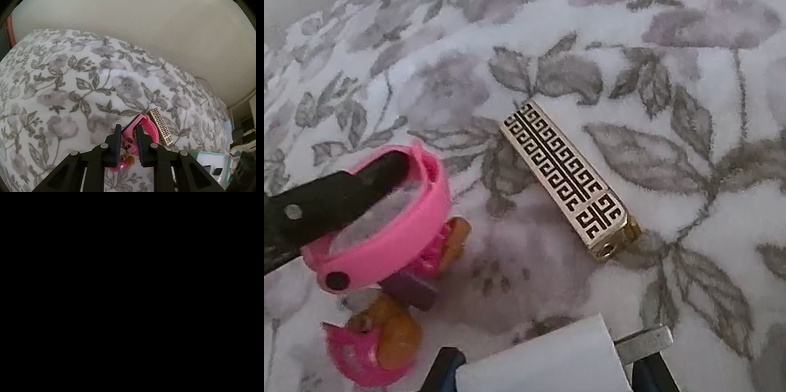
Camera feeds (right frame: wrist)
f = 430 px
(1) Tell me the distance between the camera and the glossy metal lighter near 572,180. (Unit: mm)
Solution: In camera coordinates, the glossy metal lighter near 572,180 has a depth of 164 millimeters.
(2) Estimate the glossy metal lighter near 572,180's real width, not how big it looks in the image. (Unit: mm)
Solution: To fit around the glossy metal lighter near 572,180, the fingers should spread 20 millimeters.
